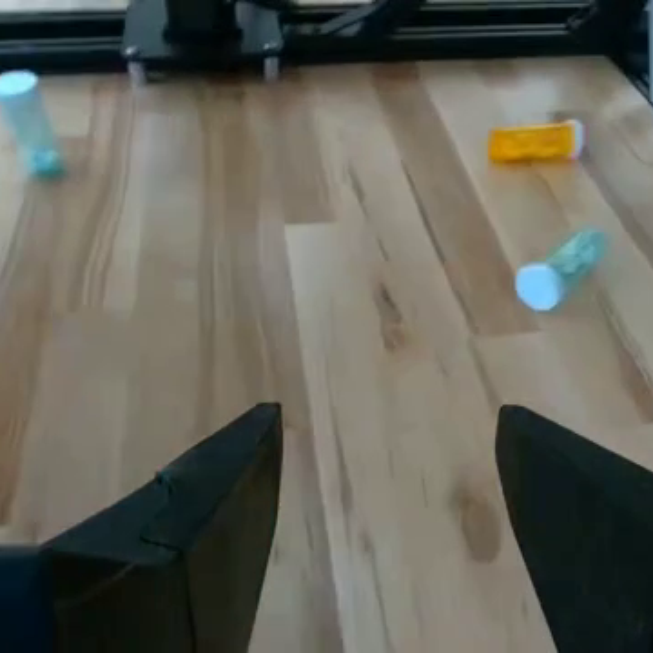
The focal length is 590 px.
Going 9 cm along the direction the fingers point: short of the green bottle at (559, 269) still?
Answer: Yes.
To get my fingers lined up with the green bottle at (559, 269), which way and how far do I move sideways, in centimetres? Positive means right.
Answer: +11
